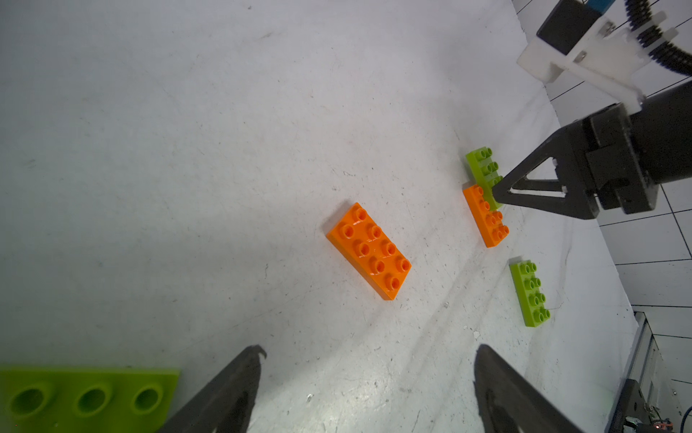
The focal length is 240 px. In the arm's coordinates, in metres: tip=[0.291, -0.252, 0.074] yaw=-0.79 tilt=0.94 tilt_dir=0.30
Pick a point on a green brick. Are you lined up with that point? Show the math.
Green brick: pixel (484, 169)
Going straight down, the gripper lands at: (302, 338)
Gap right in the picture ≈ 0.182 m
Gap up in the picture ≈ 0.146 m
Picture right, in the arm's axes = (cos(yaw), sin(yaw)) = (cos(-0.79), sin(-0.79)) = (0.704, -0.710)
Picture up, in the arm's axes = (-sin(yaw), cos(yaw)) = (0.710, 0.704)
Move = gap right × picture right + gap up × picture up = 0.182 × (0.704, -0.710) + 0.146 × (0.710, 0.704) = (0.232, -0.026) m
Target = tip + move = (0.291, -0.252) + (0.232, -0.026) = (0.523, -0.278) m
Distance to move = √(0.232² + (-0.026)²) = 0.233 m
Lined up (within 0.02 m)? 0.233 ≥ 0.02, so no
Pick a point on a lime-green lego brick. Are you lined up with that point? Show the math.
Lime-green lego brick: pixel (527, 284)
Going straight down, the gripper lands at: (302, 338)
Gap right in the picture ≈ 0.244 m
Gap up in the picture ≈ 0.036 m
Picture right, in the arm's axes = (cos(yaw), sin(yaw)) = (cos(-0.79), sin(-0.79)) = (0.704, -0.710)
Picture up, in the arm's axes = (-sin(yaw), cos(yaw)) = (0.710, 0.704)
Move = gap right × picture right + gap up × picture up = 0.244 × (0.704, -0.710) + 0.036 × (0.710, 0.704) = (0.197, -0.148) m
Target = tip + move = (0.291, -0.252) + (0.197, -0.148) = (0.488, -0.400) m
Distance to move = √(0.197² + (-0.148)²) = 0.246 m
Lined up (within 0.02 m)? 0.246 ≥ 0.02, so no
